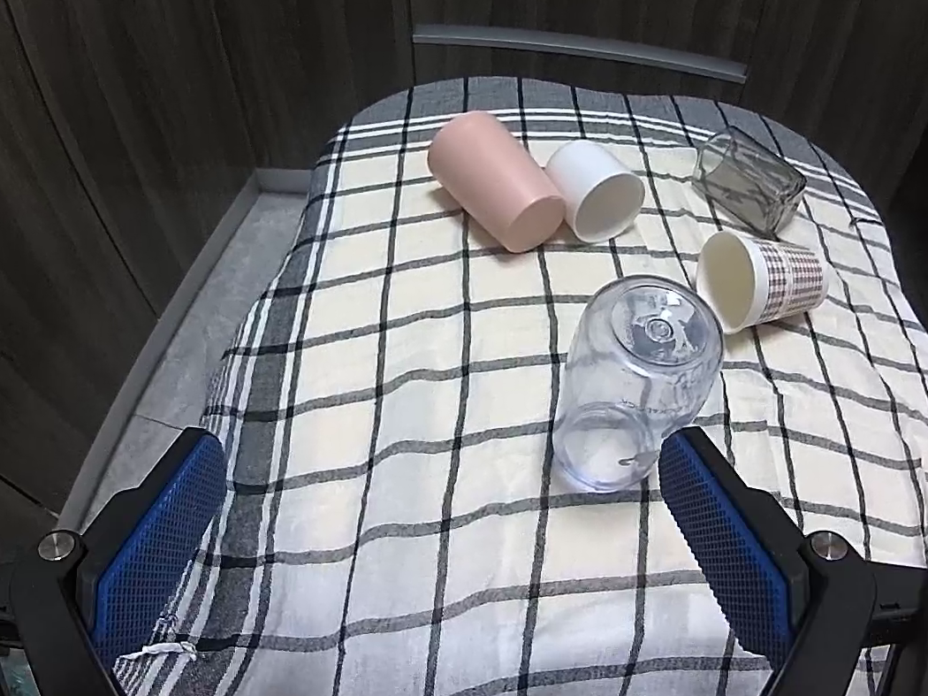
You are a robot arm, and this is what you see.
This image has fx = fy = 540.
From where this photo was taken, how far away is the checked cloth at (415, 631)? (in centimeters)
The depth is 23.6cm.
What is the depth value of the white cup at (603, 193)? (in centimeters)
Roughly 39.6cm.
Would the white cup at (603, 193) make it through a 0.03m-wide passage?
no
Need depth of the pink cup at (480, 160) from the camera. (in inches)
Roughly 16.1in.
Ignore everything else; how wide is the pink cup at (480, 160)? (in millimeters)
roughly 65mm
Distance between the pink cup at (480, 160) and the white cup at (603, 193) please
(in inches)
That's roughly 3.8in.
